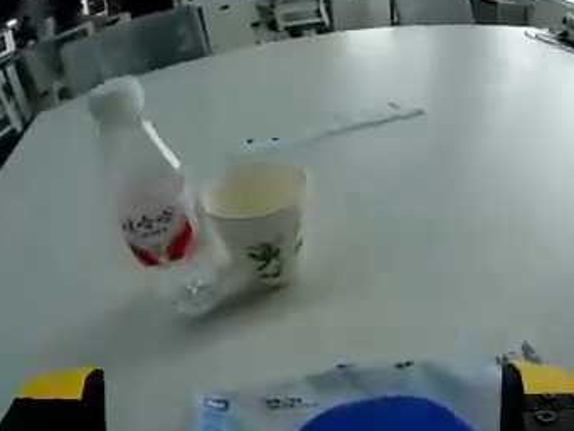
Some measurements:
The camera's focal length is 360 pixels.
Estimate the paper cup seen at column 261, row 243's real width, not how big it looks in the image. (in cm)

About 6.4 cm.

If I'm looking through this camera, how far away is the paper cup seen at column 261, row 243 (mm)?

It's roughly 235 mm from the lens.

